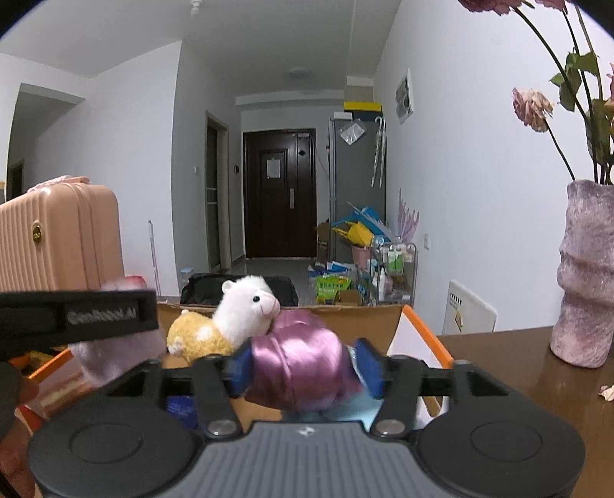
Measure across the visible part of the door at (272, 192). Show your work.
True span ≈ 116.1 cm
Opposite edges: (244, 193), (316, 192)
Span in the image = √((316 - 244)² + (193 - 192)²) = 72 px
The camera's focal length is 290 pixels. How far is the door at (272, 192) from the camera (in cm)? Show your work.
Depth = focal length · true span / span in the image = 290 · 116.1 / 72 = 467.6 cm
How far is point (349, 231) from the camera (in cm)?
244.3
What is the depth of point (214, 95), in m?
2.92
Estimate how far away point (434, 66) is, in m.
1.09
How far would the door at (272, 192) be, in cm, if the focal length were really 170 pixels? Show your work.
Depth = focal length · true span / span in the image = 170 · 116.1 / 72 = 274.1 cm
